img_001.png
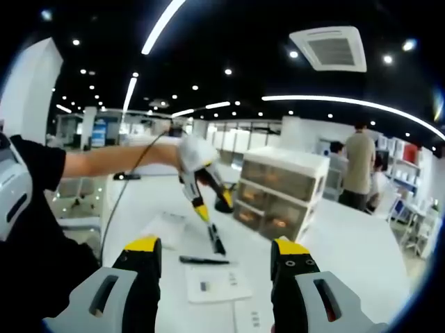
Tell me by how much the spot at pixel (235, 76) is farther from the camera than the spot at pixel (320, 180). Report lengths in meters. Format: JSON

{"value_m": 2.65}

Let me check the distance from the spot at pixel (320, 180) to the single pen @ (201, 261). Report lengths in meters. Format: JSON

{"value_m": 0.33}

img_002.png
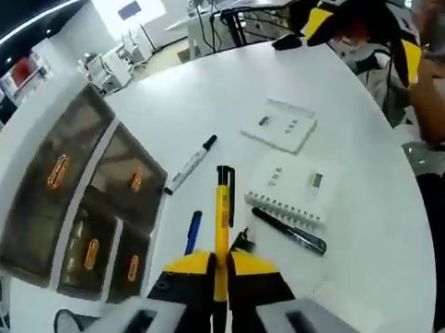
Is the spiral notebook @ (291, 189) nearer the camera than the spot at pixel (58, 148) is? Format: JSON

{"value": false}

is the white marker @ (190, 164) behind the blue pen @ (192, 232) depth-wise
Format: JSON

{"value": true}

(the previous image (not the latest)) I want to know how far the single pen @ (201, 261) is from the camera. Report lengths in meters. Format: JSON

{"value_m": 0.26}

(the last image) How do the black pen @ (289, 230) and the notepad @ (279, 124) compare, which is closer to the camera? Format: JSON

{"value": "black pen"}

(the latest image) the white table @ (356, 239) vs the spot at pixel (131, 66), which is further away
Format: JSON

{"value": "spot at pixel (131, 66)"}

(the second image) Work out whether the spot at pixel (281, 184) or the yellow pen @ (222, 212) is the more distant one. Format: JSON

{"value": "spot at pixel (281, 184)"}

